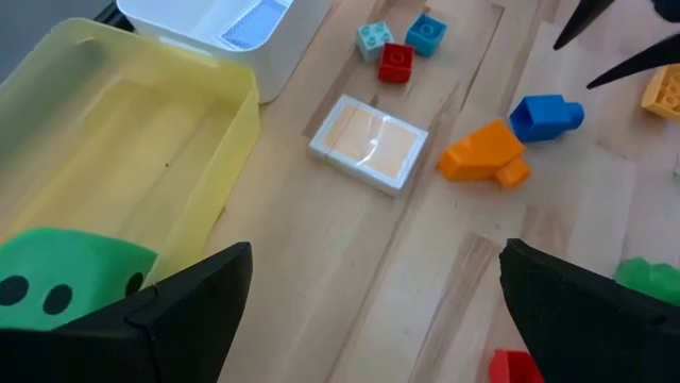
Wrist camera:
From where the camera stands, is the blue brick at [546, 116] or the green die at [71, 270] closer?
The green die

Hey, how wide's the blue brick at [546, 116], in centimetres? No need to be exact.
4 cm

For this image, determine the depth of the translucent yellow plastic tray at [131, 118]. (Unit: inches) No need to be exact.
13 in

